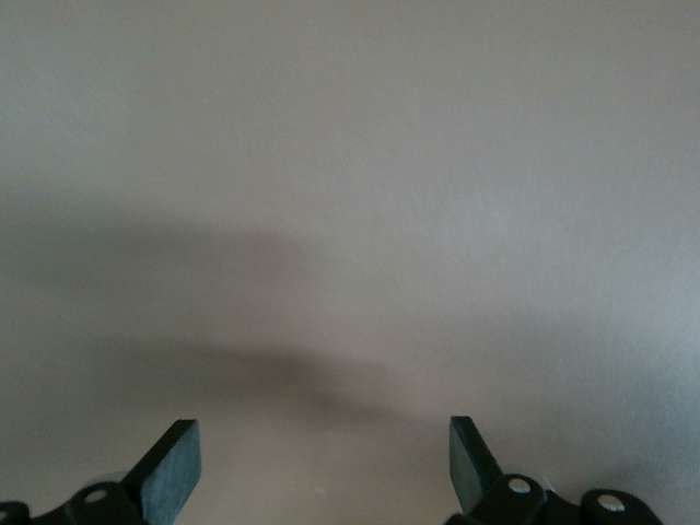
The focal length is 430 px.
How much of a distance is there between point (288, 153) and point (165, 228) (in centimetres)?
7.2

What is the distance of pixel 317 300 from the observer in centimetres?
22.6

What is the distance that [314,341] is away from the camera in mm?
229

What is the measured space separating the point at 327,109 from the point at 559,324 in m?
0.18

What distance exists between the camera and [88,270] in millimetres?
210

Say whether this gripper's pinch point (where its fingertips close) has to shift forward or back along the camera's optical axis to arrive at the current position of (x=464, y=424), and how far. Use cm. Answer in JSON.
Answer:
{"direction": "back", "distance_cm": 2.5}

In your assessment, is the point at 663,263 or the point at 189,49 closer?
the point at 189,49

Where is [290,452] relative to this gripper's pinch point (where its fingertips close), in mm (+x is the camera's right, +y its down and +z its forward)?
(-25, 40, 69)

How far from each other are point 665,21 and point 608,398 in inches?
8.59

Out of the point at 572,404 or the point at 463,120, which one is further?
the point at 572,404

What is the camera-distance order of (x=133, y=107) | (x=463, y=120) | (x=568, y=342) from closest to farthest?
(x=133, y=107) < (x=463, y=120) < (x=568, y=342)

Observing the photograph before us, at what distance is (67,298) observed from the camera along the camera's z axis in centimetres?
21.0

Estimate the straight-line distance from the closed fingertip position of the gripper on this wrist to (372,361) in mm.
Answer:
74

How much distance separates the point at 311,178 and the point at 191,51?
8.3 centimetres

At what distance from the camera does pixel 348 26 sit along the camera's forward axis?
213 mm

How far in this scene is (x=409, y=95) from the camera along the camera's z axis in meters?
0.22

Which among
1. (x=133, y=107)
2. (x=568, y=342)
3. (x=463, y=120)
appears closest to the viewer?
(x=133, y=107)

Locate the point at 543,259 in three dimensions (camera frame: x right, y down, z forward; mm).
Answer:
(108, -4, 240)

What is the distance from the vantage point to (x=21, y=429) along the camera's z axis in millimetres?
214

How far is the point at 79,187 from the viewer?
205 mm

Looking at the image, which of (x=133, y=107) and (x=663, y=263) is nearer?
(x=133, y=107)

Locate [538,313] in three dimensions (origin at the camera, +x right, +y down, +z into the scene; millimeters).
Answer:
(107, 27, 244)

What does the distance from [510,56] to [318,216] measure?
0.437 ft

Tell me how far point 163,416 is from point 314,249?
0.389 feet

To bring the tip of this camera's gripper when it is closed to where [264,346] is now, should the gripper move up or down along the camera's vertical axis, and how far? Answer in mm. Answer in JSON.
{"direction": "up", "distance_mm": 20}

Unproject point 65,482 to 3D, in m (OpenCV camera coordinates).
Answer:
(-0.151, 0.113, 0.220)

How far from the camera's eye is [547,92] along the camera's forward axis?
23.0 cm
